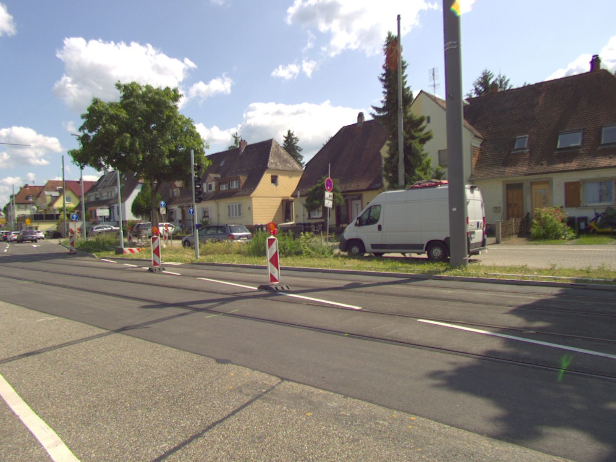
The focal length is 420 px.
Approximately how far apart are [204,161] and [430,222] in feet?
55.3

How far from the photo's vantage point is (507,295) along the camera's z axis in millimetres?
8684

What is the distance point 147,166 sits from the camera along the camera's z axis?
24760 millimetres

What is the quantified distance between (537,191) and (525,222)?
224 cm

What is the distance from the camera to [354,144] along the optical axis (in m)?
35.9

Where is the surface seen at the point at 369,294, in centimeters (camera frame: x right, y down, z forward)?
(129, 132, 918)

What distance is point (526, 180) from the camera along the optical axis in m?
25.3

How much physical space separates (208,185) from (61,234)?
33.5 m

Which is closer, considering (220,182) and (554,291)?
(554,291)

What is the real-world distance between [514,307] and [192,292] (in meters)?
6.84

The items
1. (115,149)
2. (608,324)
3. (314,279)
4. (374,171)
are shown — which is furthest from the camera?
(374,171)

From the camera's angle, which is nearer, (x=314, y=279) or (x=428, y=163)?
(x=314, y=279)

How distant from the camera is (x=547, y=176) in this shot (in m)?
24.4

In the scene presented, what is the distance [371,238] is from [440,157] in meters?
15.4

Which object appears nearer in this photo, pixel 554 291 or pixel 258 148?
pixel 554 291

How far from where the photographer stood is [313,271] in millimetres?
12671

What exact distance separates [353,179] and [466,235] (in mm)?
22552

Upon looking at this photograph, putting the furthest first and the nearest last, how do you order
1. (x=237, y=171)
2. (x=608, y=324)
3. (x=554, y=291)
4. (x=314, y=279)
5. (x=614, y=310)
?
(x=237, y=171) → (x=314, y=279) → (x=554, y=291) → (x=614, y=310) → (x=608, y=324)

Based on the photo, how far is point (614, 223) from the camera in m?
21.6

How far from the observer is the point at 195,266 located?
16.2 meters

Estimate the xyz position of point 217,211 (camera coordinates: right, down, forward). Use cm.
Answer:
(-954, -194, 4333)

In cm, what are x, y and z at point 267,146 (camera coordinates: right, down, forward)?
(-434, -871, 4426)

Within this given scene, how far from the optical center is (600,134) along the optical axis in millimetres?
24348
